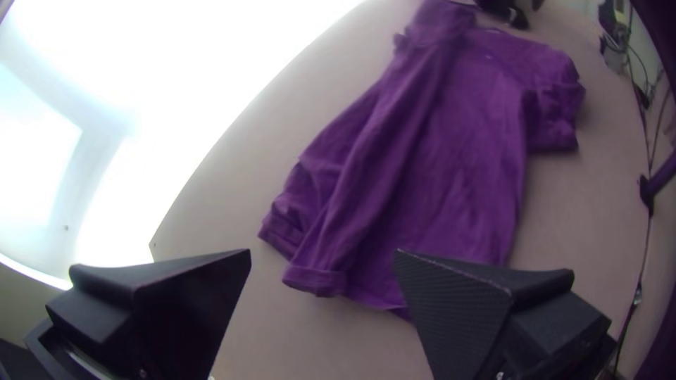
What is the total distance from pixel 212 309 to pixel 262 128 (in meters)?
0.389

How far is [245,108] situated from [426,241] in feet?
1.406

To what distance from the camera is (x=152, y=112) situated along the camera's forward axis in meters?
0.456

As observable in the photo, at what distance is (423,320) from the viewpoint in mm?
80

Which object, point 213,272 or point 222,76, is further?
point 222,76

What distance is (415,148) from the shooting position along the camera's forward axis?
0.271 meters

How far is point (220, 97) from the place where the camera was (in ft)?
1.830

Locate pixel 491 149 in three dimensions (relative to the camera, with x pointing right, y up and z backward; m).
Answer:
(0.200, 0.053, -0.231)

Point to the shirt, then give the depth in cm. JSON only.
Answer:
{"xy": [451, 169], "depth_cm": 24.5}

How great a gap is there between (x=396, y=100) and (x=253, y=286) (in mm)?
305

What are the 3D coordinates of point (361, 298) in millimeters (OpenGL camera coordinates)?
(43, -108, -236)

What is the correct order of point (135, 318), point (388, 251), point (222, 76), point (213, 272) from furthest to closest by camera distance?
point (222, 76) > point (388, 251) > point (213, 272) > point (135, 318)

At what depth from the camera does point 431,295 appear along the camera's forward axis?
0.247ft

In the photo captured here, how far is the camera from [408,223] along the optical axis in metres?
0.248

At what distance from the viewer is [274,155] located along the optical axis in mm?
378

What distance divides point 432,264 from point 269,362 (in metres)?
0.272

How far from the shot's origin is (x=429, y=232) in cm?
23.3

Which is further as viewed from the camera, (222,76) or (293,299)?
(222,76)
